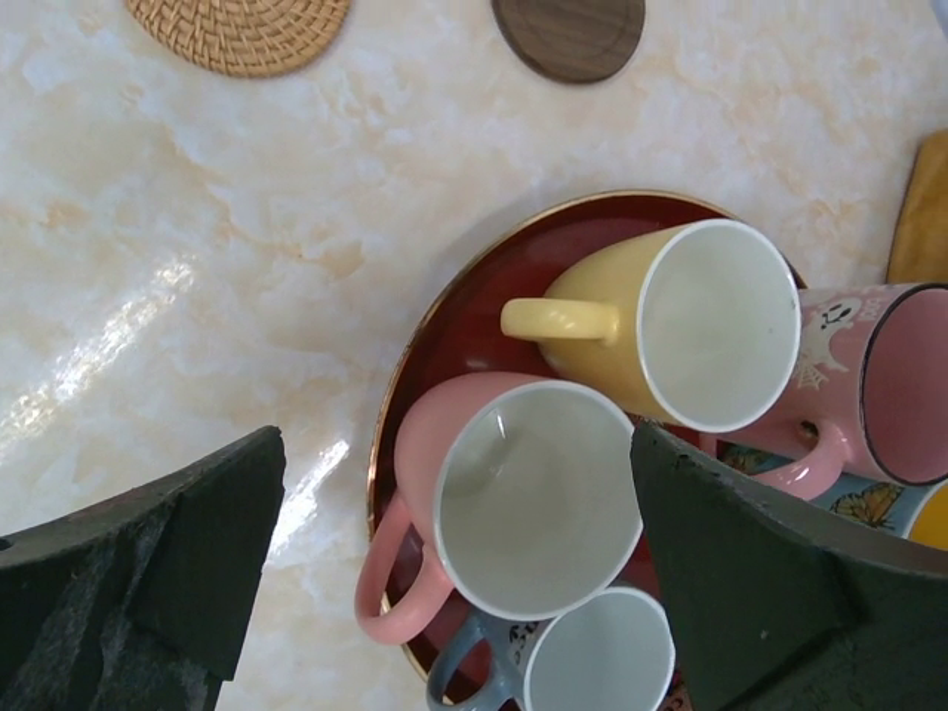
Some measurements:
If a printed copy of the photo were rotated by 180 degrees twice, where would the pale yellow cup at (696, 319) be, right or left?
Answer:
right
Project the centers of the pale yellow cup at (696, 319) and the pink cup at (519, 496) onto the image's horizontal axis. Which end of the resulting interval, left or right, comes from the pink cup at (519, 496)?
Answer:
left
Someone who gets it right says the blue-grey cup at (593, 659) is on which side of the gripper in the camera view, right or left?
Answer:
right
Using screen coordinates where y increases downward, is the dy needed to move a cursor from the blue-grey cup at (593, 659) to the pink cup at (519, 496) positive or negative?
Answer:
negative
